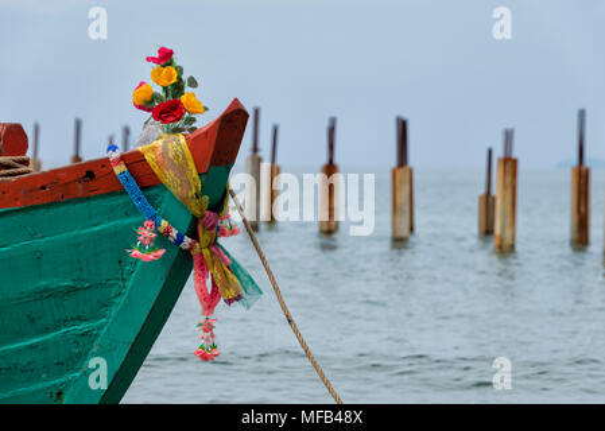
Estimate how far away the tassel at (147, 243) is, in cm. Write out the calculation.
Edge pixels: (147, 220), (147, 261)
Real size ≈ 21.9 cm
Size in the image = 261 − 220 = 41 px
Focal length ≈ 2000 px
Distance = focal length × real size / size in the image = 2000 × 21.9 / 41 = 1068.3 cm
